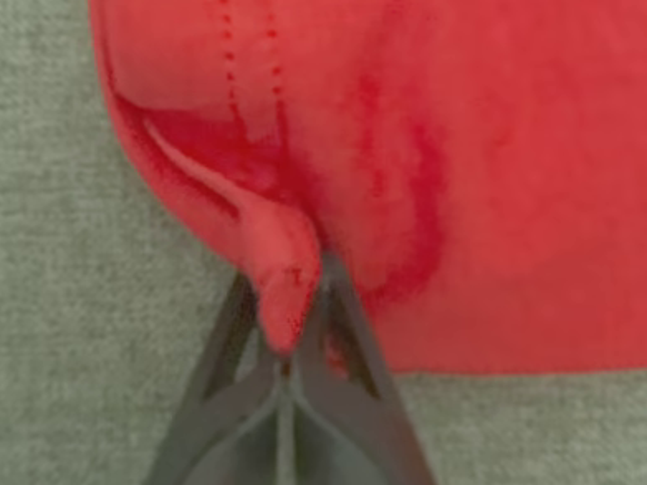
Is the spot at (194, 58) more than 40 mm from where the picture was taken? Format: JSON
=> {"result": true}
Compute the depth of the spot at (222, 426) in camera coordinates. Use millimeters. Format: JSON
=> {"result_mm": 76}
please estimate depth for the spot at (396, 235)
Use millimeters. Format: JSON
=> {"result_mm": 95}
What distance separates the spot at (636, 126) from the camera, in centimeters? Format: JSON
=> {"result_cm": 10}
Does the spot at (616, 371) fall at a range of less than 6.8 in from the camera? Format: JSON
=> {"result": true}
